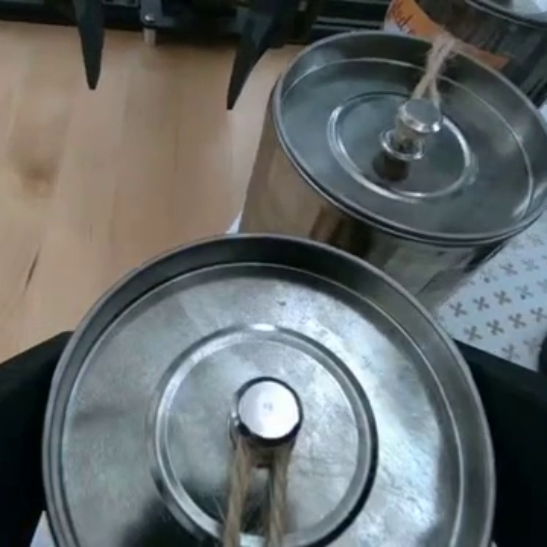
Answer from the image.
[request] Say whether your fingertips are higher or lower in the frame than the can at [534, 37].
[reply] lower
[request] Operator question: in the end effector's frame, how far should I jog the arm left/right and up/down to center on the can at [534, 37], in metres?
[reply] right: 0.097 metres and up: 0.072 metres
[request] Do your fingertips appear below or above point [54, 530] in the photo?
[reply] above
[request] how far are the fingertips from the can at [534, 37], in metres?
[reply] 0.147 metres
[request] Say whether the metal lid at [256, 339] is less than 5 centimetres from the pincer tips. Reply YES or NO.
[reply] YES
